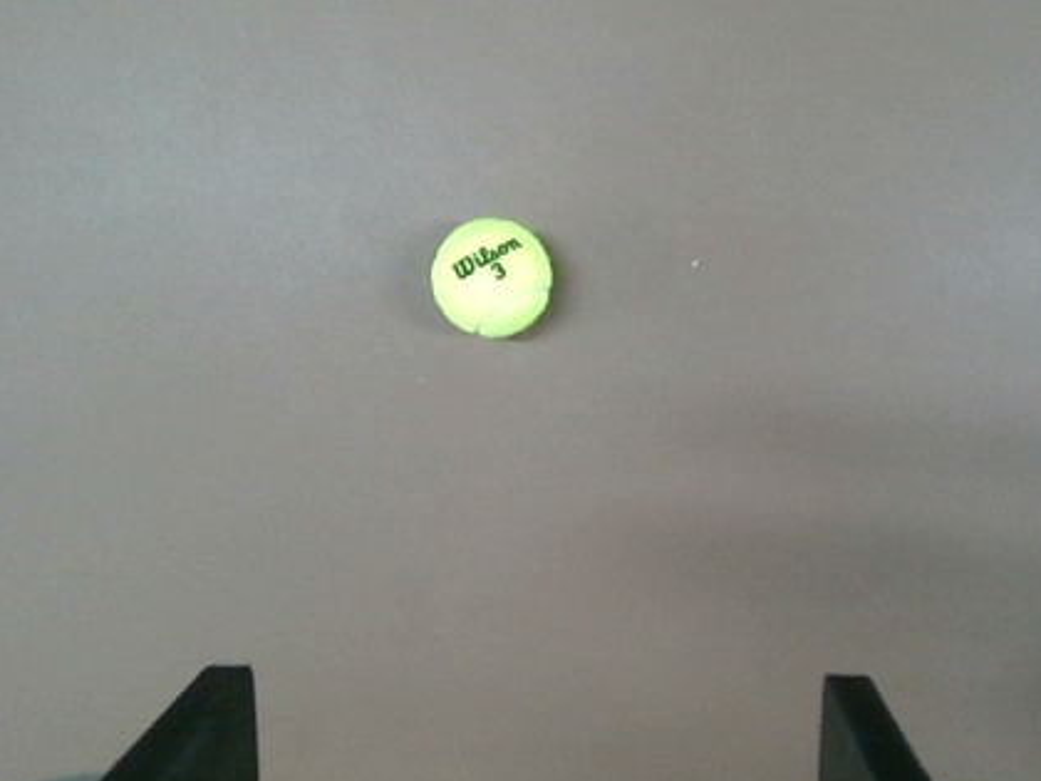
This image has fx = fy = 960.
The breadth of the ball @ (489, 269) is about 67 mm.
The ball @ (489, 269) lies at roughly 531 mm from the camera.
